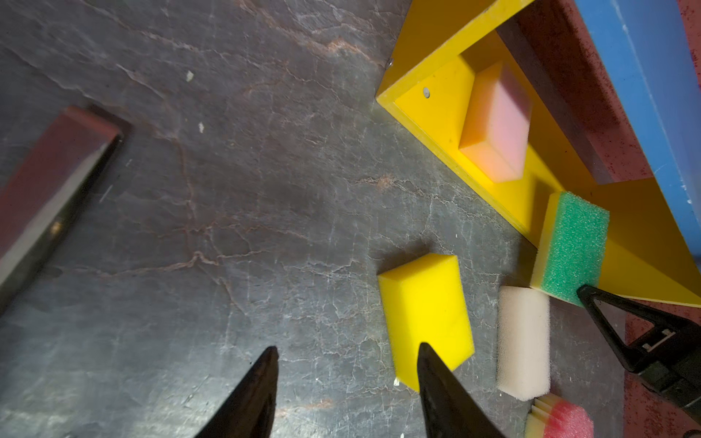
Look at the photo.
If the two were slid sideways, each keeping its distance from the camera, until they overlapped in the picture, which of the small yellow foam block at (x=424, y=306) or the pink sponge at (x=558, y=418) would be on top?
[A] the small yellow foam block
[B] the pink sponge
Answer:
A
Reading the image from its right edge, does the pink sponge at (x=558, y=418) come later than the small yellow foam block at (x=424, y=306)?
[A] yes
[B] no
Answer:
B
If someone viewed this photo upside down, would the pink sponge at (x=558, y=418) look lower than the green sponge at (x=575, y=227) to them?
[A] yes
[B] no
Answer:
B
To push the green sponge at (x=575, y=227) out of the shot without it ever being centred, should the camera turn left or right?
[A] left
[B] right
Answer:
A
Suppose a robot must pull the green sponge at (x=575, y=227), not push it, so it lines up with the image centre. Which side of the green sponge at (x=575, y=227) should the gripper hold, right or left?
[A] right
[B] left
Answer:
B
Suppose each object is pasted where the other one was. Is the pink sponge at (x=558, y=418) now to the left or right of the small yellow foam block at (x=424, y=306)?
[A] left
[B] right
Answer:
A
